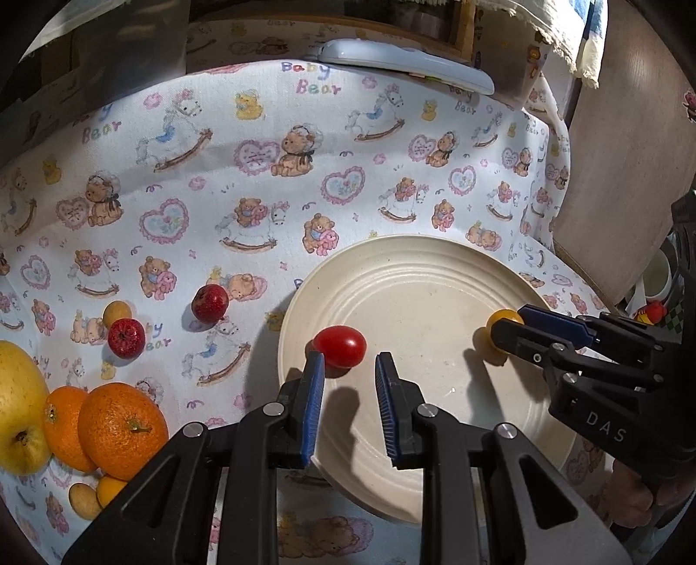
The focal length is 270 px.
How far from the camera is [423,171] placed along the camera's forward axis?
0.211 meters

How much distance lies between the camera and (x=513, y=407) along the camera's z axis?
0.133 meters

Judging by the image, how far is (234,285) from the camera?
181mm

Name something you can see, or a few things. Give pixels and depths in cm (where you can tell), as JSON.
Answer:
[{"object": "white remote control", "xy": [405, 65], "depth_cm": 12.6}, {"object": "wooden panel", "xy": [627, 174]}, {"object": "cream plate", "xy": [435, 278], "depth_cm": 19.7}, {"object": "small orange fruit", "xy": [506, 315]}, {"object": "yellow apple", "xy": [20, 417]}, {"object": "red cherry tomato", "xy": [339, 347], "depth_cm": 13.4}]

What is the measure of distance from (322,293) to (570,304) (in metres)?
0.273

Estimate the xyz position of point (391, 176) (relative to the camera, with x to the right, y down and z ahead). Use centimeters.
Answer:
(3.7, -9.2, 20.2)

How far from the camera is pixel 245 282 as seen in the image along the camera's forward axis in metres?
0.184

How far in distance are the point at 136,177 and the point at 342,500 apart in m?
0.207

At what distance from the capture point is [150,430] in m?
0.085

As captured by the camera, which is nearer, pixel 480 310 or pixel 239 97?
pixel 239 97

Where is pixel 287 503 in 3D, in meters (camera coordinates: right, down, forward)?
(-0.028, 0.102, 0.096)

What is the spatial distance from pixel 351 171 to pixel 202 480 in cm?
19.6

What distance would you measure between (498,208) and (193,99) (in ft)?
0.968

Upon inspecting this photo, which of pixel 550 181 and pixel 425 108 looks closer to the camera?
pixel 425 108

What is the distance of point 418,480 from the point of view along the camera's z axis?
10.3 centimetres

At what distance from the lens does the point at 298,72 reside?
115mm

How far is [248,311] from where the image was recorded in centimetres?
16.9
